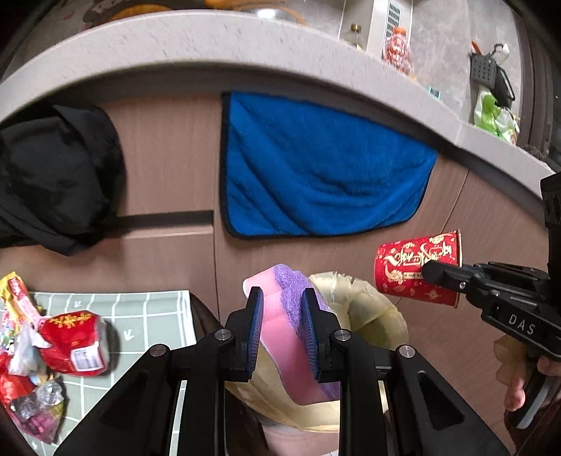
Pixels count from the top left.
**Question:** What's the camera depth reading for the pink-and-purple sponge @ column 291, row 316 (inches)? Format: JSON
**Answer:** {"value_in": 4.3}

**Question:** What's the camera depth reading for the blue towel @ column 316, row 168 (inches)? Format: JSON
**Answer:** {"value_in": 9.1}

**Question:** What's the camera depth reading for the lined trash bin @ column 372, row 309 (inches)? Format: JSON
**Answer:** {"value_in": 12.2}

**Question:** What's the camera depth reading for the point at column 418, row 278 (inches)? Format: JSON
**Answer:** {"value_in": 5.9}

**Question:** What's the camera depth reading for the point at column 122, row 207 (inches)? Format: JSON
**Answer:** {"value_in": 7.3}

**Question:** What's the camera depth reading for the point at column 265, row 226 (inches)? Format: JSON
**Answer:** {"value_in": 9.9}

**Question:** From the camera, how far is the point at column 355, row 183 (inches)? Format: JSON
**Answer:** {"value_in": 10.3}

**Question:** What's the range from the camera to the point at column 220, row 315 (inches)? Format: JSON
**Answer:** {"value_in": 13.2}

